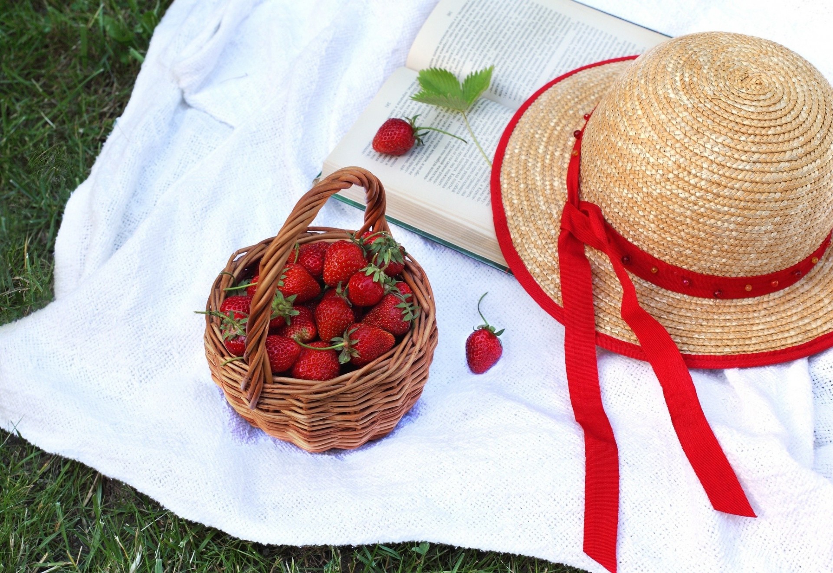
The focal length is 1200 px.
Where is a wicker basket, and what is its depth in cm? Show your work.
Position in the image: (335, 397)
Edge pixels: (310, 190), (327, 449)
Size in pixels = √((327 − 310)² + (449 − 190)²) = 260 px
Physical size ≈ 19.0 cm
Distance = focal length × physical size ÷ size in pixels = 1200 × 19.0 ÷ 260 = 87.7 cm
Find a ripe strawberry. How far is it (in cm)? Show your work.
Position in the image: (483, 345)
Edge pixels: (480, 373), (487, 293)
Size in pixels = √((487 − 480)² + (373 − 293)²) = 80 px
Physical size ≈ 6.7 cm
Distance = focal length × physical size ÷ size in pixels = 1200 × 6.7 ÷ 80 = 100.5 cm
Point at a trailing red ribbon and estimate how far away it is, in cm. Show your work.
Position in the image: (588, 379)
Edge pixels: (578, 133), (614, 569)
Size in pixels = √((614 − 578)² + (569 − 133)²) = 437 px
Physical size ≈ 34.7 cm
Distance = focal length × physical size ÷ size in pixels = 1200 × 34.7 ÷ 437 = 95.3 cm
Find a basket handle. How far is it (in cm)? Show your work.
Position in the image: (283, 252)
Edge pixels: (240, 389), (355, 167)
Size in pixels = √((355 − 240)² + (389 − 167)²) = 250 px
Physical size ≈ 17.1 cm
Distance = focal length × physical size ÷ size in pixels = 1200 × 17.1 ÷ 250 = 82.1 cm
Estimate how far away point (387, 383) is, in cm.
88.2
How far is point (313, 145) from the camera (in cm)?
115.7
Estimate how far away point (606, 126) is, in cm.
94.1
